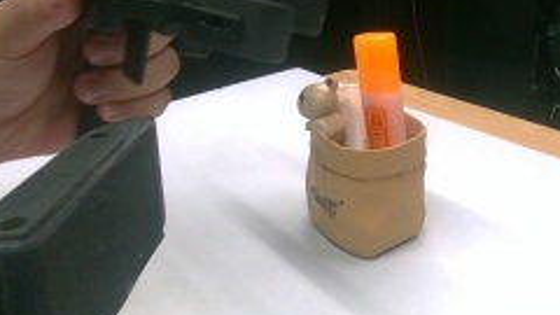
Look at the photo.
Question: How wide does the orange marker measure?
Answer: Probably around 2.4 centimeters.

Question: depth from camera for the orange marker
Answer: 29.6 centimeters or so.

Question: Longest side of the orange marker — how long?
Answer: Approximately 6.8 centimeters.

